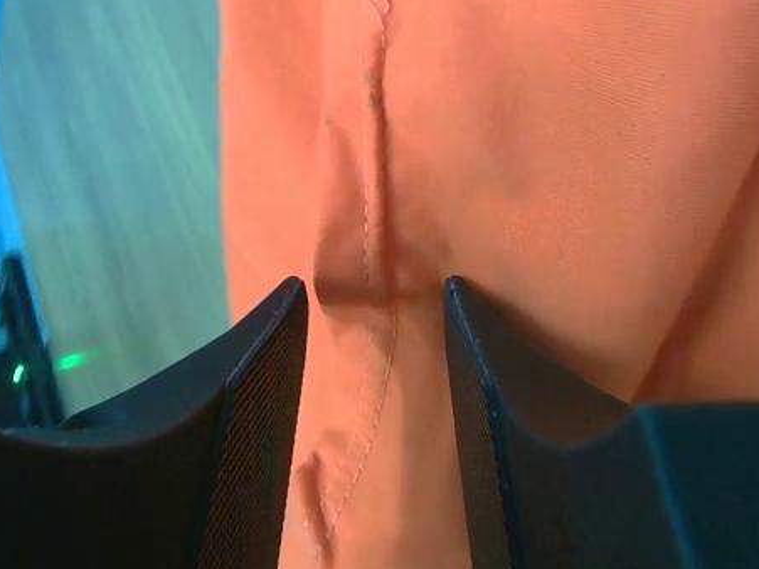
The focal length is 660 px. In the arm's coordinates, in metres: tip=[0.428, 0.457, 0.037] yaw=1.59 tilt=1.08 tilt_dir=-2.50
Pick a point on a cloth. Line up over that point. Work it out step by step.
Cloth: at (588, 54)
Going straight down, the gripper lands at: (389, 286)
Gap right in the picture ≈ 0.052 m
Gap up in the picture ≈ 0.046 m
Picture right, in the arm's axes = (cos(yaw), sin(yaw)) = (cos(1.59), sin(1.59)) = (-0.019, 1.000)
Picture up, in the arm's axes = (-sin(yaw), cos(yaw)) = (-1.000, -0.019)
Move = gap right × picture right + gap up × picture up = 0.052 × (-0.019, 1.000) + 0.046 × (-1.000, -0.019) = (-0.047, 0.051) m
Goal = tip + move = (0.428, 0.457) + (-0.047, 0.051) = (0.381, 0.508) m
Length of the move = √((-0.047)² + 0.051²) = 0.069 m
Lined up already (within 0.02 m)? 0.069 ≥ 0.02, so no
